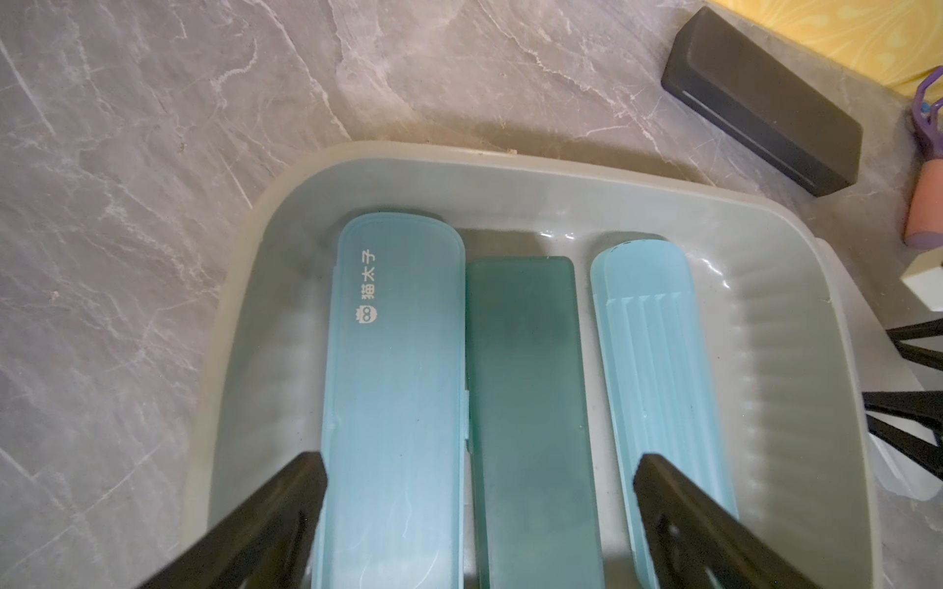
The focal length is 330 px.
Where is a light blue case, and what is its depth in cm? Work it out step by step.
Position in the image: (388, 543)
Opposite edges: (324, 399), (467, 403)
Size in pixels = √((467 − 324)² + (403 − 399)²) = 143 px
Real size ≈ 7.6 cm
Distance = focal length × real size ÷ size in pixels = 330 × 7.6 ÷ 143 = 17.5 cm
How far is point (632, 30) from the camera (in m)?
0.297
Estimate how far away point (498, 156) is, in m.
0.172
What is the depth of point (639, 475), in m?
0.095
